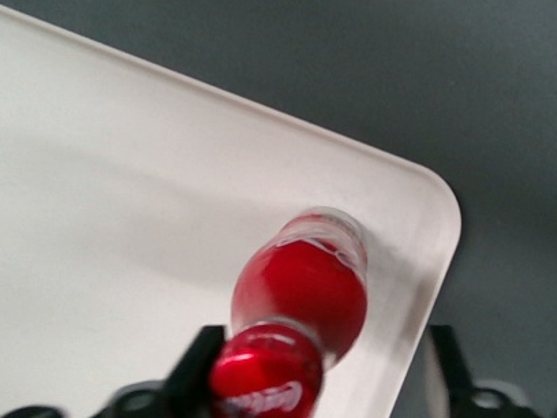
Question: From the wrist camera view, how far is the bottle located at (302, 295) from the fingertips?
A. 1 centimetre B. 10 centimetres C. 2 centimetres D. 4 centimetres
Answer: C. 2 centimetres

